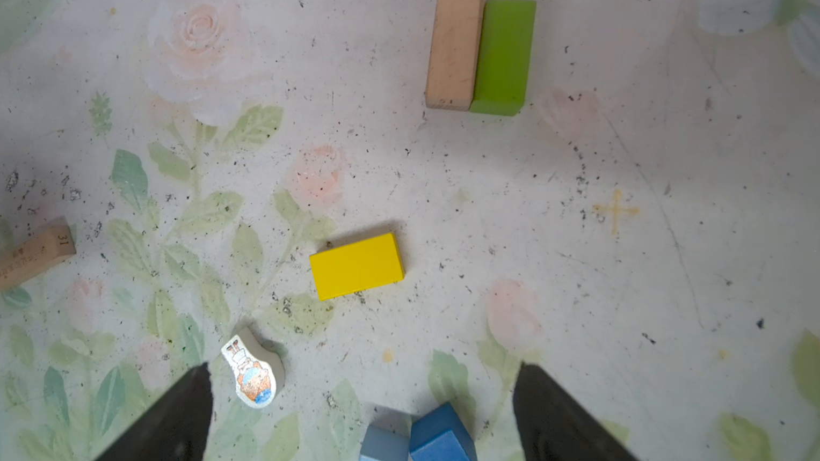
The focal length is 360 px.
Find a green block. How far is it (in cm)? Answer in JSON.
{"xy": [508, 23], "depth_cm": 21.8}
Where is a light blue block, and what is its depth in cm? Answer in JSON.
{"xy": [386, 448], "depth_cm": 22.9}
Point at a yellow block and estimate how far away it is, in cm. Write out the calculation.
Position in the image: (354, 267)
Endpoints: (313, 278), (398, 255)
Size in pixels = √((398 − 313)² + (278 − 255)²) = 88 px
True size ≈ 6.0 cm
Distance = focal length × true size ÷ size in pixels = 360 × 6.0 ÷ 88 = 24.5 cm
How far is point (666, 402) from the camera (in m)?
0.217
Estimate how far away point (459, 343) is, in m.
0.241
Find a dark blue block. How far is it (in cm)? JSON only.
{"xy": [443, 453], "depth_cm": 21.1}
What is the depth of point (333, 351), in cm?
25.7
